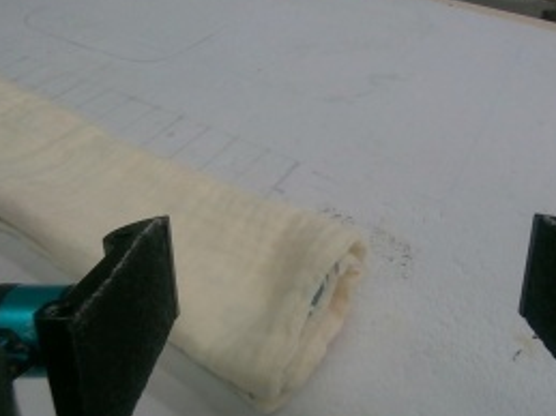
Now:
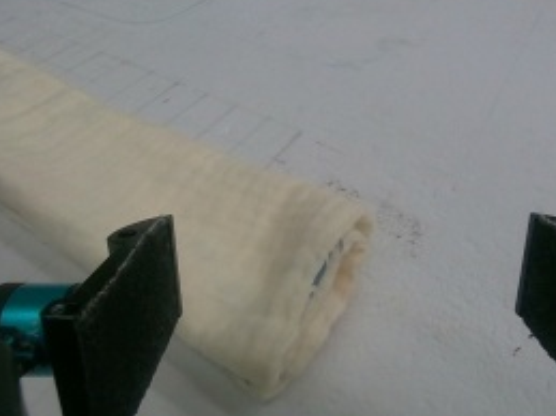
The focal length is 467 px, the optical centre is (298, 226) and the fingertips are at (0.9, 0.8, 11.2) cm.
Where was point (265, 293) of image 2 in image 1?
[267, 313]
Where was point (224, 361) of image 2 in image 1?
[229, 375]
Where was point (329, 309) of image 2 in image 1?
[326, 328]
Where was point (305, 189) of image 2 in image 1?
[304, 217]
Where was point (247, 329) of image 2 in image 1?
[251, 345]
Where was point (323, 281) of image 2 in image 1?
[320, 302]
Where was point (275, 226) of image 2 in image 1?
[277, 251]
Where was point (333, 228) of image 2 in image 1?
[330, 252]
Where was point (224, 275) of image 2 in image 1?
[229, 297]
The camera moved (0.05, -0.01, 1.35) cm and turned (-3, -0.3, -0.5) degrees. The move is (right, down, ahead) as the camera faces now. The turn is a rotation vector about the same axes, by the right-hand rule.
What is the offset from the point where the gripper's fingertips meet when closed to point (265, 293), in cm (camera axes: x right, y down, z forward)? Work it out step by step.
In image 1: (267, 313)
Lens distortion: small
With the camera's turn undone = (267, 313) rotated by (3, 0.3, 0.5) degrees = (269, 288)
Shift in y = 288 - 293 = -5 px, too small to triangulate
Estimated depth: about 14.4 cm
Right of the camera = (x - centre x) * depth / focal length = (265 - 298) * 14.4 / 467 = -1.0 cm
Down from the camera = (y - centre y) * depth / focal length = (293 - 226) * 14.4 / 467 = 2.1 cm
Offset = (right, down, depth) - fingertips = (-1.0, 2.1, 14.4) - (0.9, 0.8, 11.2) = (-1.9, 1.3, 3.2) cm
If I closed now, would that point be between the fingertips? no
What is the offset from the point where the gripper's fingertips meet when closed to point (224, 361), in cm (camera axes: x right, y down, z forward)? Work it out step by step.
In image 1: (229, 375)
Lens distortion: small
With the camera's turn undone = (229, 375) rotated by (3, 0.3, 0.5) degrees = (231, 348)
Shift in y = 348 - 361 = -13 px
Pixels from centre = 348 - 226 = 122 px
Depth = (focal length * move down - pixels from centre * move ahead) / shift = (467 * (-0.01) - 122 * 1.35) / (-13) = (-4.67 - 164.7) / (-13) = -169.37 / (-13) = 13.0 cm
Right of the camera = (x - centre x) * depth / focal length = (224 - 298) * 13.0 / 467 = -2.1 cm
Down from the camera = (y - centre y) * depth / focal length = (361 - 226) * 13.0 / 467 = 3.8 cm
Offset = (right, down, depth) - fingertips = (-2.1, 3.8, 13.0) - (0.9, 0.8, 11.2) = (-3.0, 3.0, 1.8) cm
If I closed now, would that point be between the fingertips? no
